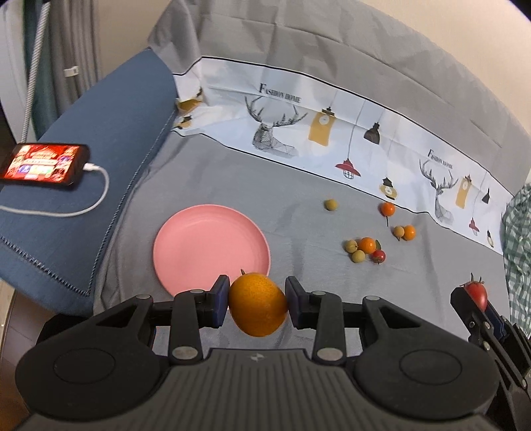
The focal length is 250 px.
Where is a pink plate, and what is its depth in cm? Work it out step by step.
Location: (203, 241)
Edges: (153, 260), (262, 232)
Apparent size = √((262 − 153)² + (260 − 232)²) = 113 px
Physical size ≈ 20.0 cm
Distance from the camera = focal length × physical size / apparent size = 250 × 20.0 / 113 = 44.2 cm
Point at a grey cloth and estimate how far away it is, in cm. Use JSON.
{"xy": [192, 171], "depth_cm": 51.9}
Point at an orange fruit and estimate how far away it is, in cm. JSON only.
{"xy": [257, 303], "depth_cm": 12.4}
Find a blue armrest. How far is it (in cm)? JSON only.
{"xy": [50, 259], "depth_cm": 22.7}
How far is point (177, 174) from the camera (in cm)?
49.6
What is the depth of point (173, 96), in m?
0.529
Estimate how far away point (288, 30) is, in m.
0.497
